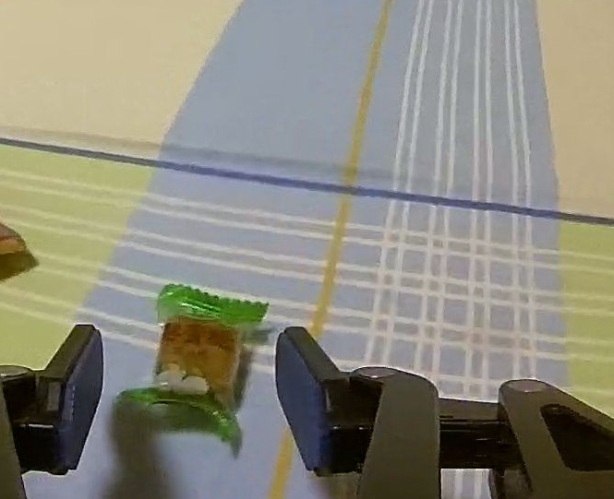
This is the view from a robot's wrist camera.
Find a green-wrapped candy. Give the pixel, then the depth in cm.
column 194, row 356, 18.0 centimetres
How far does the camera sit from the spot at column 83, row 31, in cm?
Approximately 30.6 centimetres.
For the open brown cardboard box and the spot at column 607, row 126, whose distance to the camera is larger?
This photo doesn't show any open brown cardboard box.
Find the distance between the spot at column 381, row 284 and the camera. (in cm)
The camera is 21.1 centimetres from the spot at column 381, row 284.
